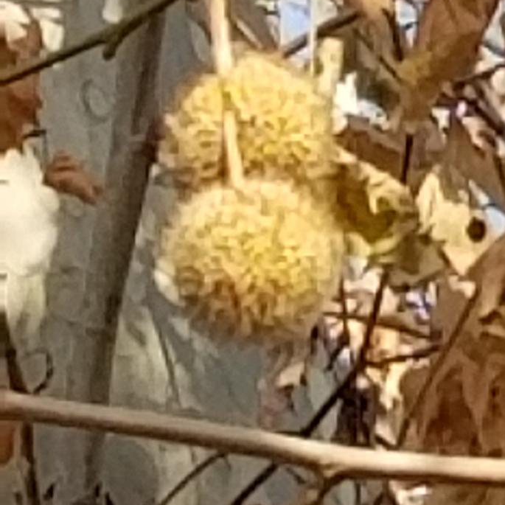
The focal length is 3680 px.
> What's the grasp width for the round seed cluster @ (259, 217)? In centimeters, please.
2.5 cm.
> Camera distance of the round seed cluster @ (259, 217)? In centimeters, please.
58.0 cm.
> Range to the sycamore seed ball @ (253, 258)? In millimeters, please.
580 mm.
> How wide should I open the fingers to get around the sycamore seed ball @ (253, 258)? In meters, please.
0.029 m.
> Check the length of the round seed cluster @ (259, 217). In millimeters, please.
46 mm.
